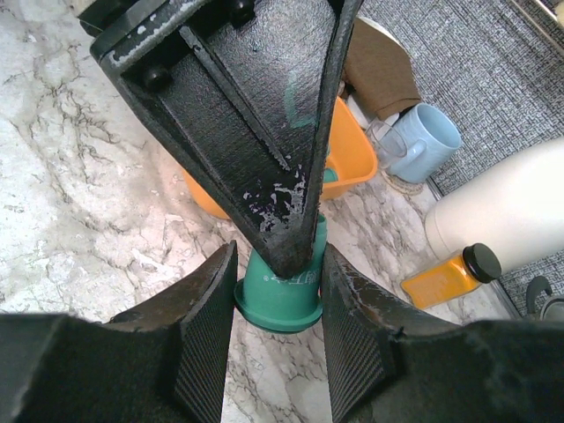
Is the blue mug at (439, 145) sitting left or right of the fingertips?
It's right for the blue mug at (439, 145).
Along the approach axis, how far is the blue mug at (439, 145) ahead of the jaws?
That'd be 0.306 m.
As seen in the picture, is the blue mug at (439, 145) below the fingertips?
No.
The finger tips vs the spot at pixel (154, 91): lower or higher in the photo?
In the photo, the finger tips appear lower than the spot at pixel (154, 91).
